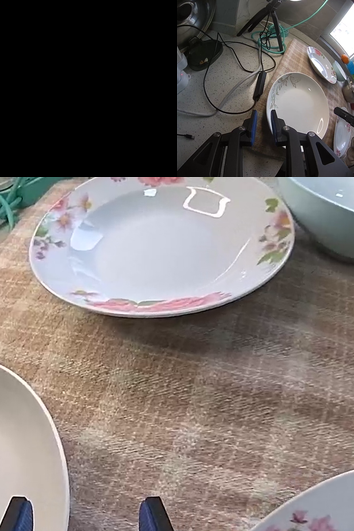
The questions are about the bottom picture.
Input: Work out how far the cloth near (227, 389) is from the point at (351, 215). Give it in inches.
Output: 5.1
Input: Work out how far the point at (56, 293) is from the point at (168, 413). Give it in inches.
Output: 3.6
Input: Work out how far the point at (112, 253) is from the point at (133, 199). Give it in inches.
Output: 2.4
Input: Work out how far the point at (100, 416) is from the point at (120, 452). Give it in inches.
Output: 0.9
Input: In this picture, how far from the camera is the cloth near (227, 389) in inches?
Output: 7.4
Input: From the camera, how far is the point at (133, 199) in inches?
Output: 10.8
